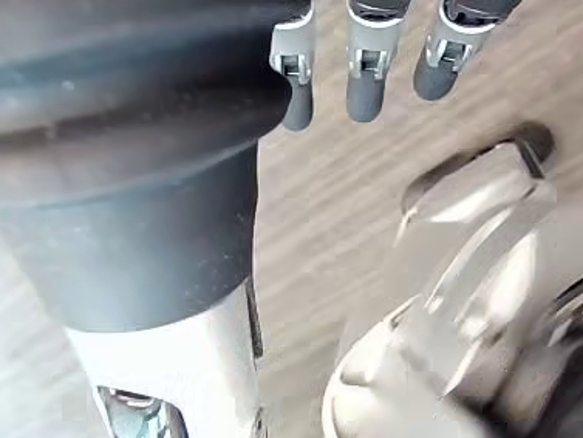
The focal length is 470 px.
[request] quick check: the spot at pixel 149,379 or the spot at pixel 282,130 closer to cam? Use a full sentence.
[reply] Of the spot at pixel 149,379 and the spot at pixel 282,130, the shallower in depth is the spot at pixel 149,379.
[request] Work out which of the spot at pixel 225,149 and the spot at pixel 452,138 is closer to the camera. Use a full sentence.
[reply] From the camera's viewpoint, the closer of the spot at pixel 225,149 and the spot at pixel 452,138 is the spot at pixel 225,149.
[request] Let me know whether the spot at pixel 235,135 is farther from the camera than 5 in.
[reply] No.
